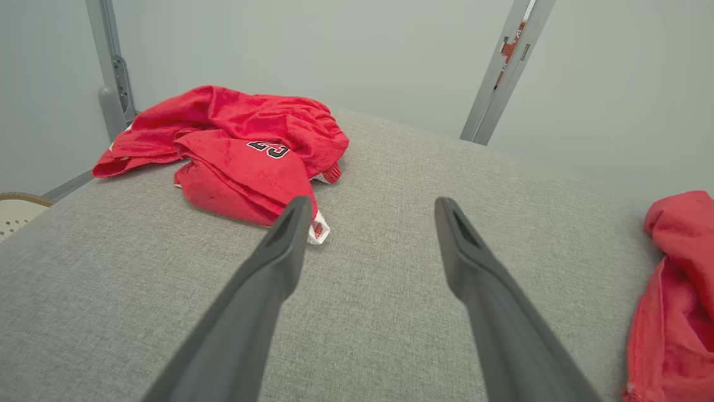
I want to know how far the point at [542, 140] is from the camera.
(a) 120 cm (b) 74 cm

b

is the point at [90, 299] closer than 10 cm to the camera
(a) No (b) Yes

a

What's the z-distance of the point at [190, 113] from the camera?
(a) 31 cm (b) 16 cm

a

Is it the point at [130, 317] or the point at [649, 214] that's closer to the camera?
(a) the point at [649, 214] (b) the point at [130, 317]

b

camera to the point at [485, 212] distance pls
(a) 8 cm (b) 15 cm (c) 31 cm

c

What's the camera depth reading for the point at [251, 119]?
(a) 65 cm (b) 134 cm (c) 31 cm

c

